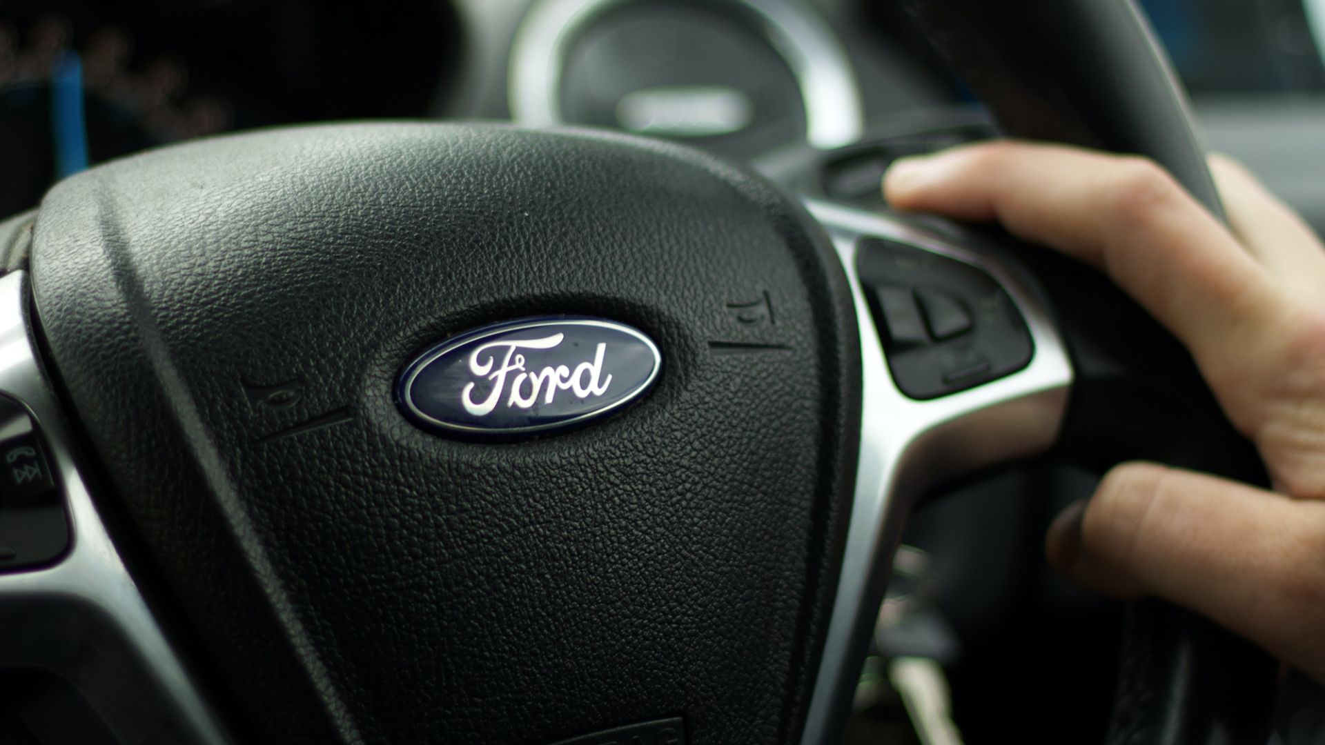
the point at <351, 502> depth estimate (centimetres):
32.1
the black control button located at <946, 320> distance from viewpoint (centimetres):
39.0
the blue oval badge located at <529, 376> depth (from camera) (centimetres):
33.8
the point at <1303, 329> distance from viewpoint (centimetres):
37.9
